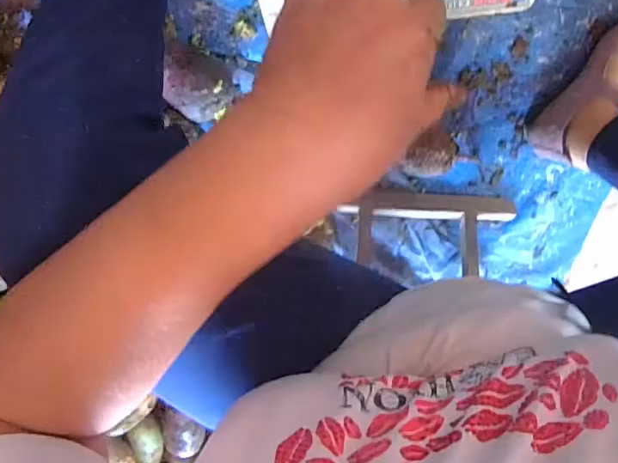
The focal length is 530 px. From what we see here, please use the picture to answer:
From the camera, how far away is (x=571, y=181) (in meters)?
0.69

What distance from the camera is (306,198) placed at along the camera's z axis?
0.20 metres

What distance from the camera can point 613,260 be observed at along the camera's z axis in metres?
0.76

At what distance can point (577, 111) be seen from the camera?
1.856 feet

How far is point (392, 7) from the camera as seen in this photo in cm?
21.4

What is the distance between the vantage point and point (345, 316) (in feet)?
1.27

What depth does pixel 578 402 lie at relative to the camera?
0.22 m

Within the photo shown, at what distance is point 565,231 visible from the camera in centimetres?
73.1

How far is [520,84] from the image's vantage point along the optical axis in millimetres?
628
